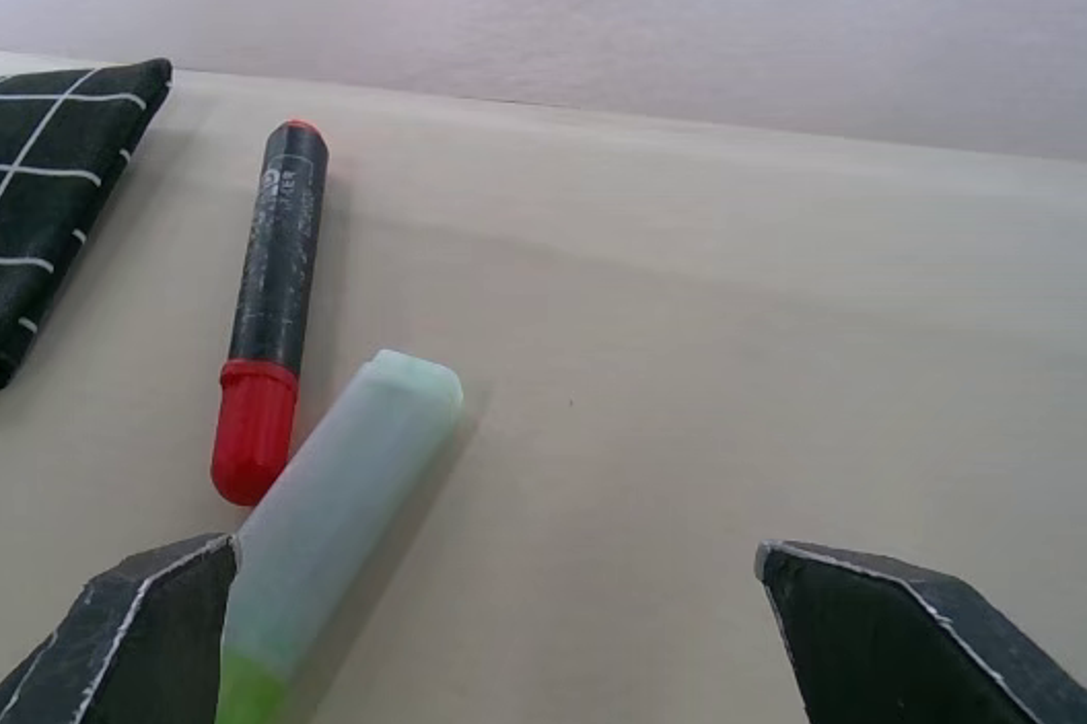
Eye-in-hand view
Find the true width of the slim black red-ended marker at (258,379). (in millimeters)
17 mm
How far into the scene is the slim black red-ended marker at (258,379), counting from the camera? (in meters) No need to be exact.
0.20 m
